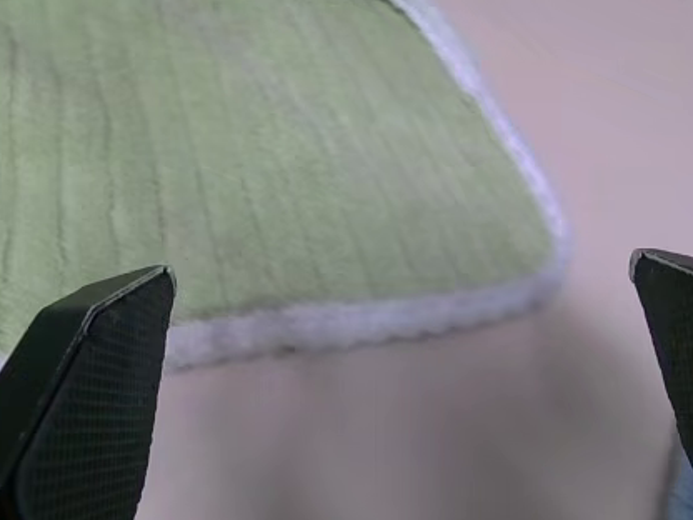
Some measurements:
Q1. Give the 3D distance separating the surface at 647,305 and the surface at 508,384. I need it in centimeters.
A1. 5.6 cm

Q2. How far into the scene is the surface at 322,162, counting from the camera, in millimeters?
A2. 186 mm

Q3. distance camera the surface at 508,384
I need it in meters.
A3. 0.151 m

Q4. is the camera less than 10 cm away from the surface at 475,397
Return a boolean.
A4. False

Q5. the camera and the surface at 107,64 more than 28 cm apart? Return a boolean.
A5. False

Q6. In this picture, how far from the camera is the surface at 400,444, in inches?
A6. 5.4 in

